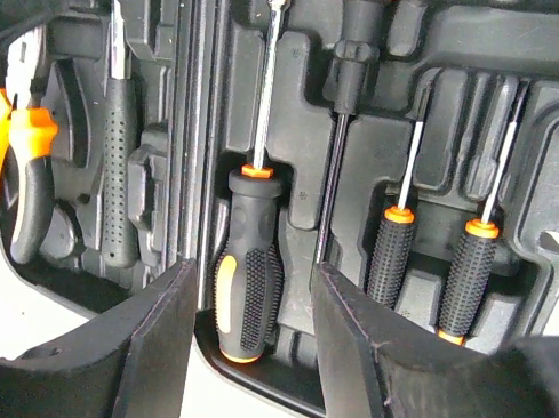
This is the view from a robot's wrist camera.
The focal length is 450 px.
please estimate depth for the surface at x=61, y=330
32.6 cm.
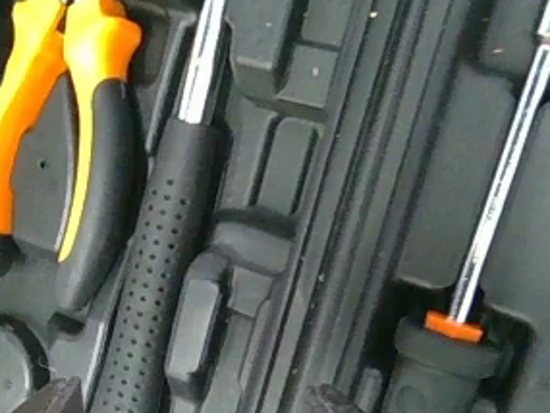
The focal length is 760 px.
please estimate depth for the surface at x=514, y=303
18.1 cm.
